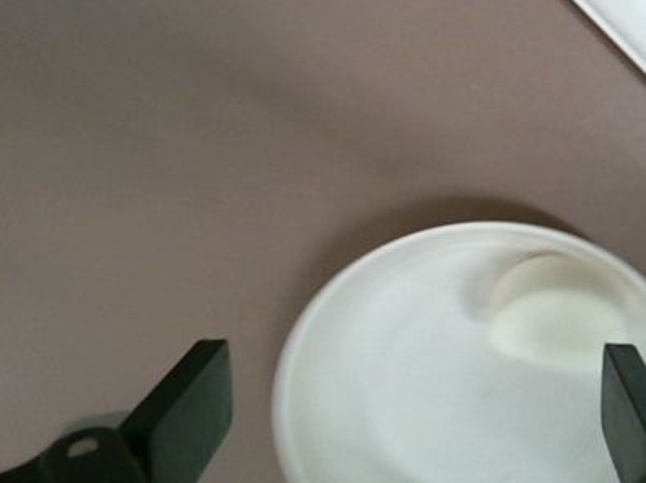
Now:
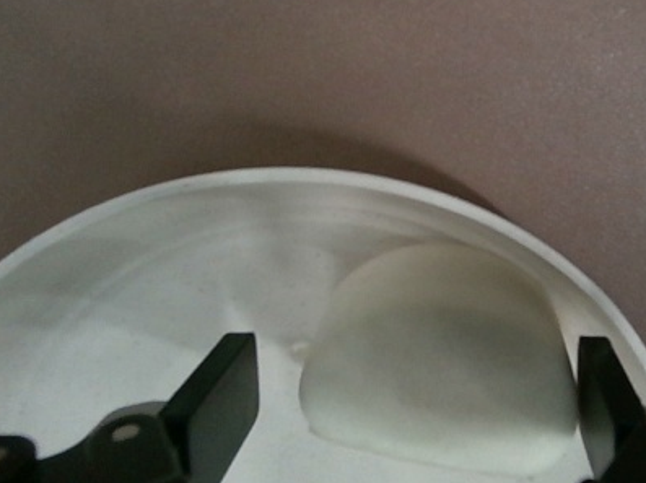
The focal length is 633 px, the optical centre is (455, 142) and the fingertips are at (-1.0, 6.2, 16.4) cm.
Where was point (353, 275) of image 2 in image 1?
[509, 275]
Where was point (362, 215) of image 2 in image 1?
[508, 242]
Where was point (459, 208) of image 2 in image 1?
[561, 238]
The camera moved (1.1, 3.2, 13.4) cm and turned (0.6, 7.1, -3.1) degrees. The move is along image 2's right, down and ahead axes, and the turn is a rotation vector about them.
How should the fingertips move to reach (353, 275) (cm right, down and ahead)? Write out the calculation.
Match in image 1: (509, 275)
Lens distortion: small
Corrected for the turn = (509, 275) rotated by (-0.6, -7.1, 3.1) degrees = (423, 282)
Parallax in x = 423 - 353 = 70 px
Pixels from centre = 423 - 455 = -32 px
Depth = (focal length × move right - pixels from centre × move ahead) / parallax = (633 × 1.1 - (-32) × 13.4) / 70 = (696.3 - (-428.8)) / 70 = 1125.1 / 70 = 16.1 cm
Right of the camera = (x - centre x) × depth / focal length = (353 - 455) × 16.1 / 633 = -2.6 cm
Down from the camera = (y - centre y) × depth / focal length = (275 - 142) × 16.1 / 633 = 3.4 cm
From the fingertips = (right, down, depth) - fingertips = (-2.6, 3.4, 16.1) - (-1.0, 6.2, 16.4) = (-1.6, -2.8, -0.3) cm
Between the fingers? no
